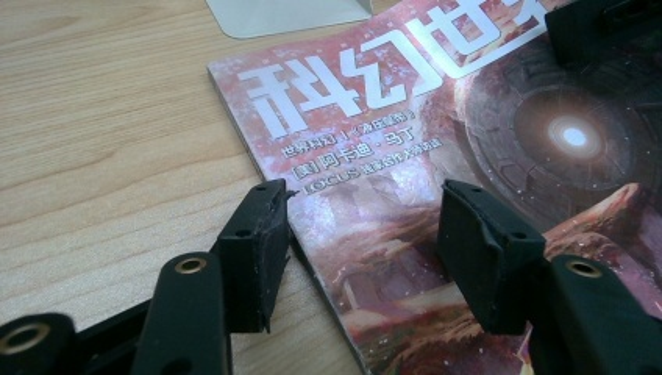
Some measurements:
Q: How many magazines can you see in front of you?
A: There is one magazine.
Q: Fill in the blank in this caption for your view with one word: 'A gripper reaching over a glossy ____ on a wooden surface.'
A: Magazine
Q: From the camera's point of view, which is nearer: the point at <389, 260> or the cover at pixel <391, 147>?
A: point at <389, 260>
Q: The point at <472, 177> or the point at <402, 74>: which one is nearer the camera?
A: point at <472, 177>
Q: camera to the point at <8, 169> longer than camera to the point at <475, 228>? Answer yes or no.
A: yes
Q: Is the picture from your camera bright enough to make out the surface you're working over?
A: Yes, the scene is well lit and the wood grain of the surface is visible.
